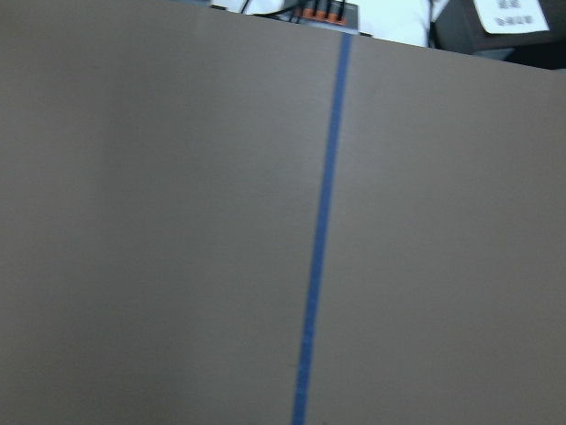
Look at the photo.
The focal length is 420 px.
Distance of pixel [265, 267] from the lens, in centimetres? No need to be exact. Use a full sentence.
Answer:
In this image, the depth of pixel [265, 267] is roughly 34 centimetres.
What's the z-distance of pixel [213, 206] from the camera, in centimetres? No need to be exact. Use a full sentence.
Answer:
In camera coordinates, pixel [213, 206] has a depth of 35 centimetres.
Estimate, in the real 3D scene, the distance from pixel [4, 276] to pixel [300, 257]. Answer in centimetres. No need to be exact. Use a full sentence.
Answer:
A string stretched from pixel [4, 276] to pixel [300, 257] would measure 23 centimetres.
Estimate the true distance between pixel [265, 267] and pixel [420, 327]. Answer in centimetres. No need to be exact. Use a full sentence.
Answer:
In the real scene, pixel [265, 267] and pixel [420, 327] are separated by 14 centimetres, point to point.
Checking: how far is pixel [520, 400] from my camera right now, in centimetres? No need to be exact. Use a full sentence.
Answer:
The scene depth at pixel [520, 400] is 34 centimetres.
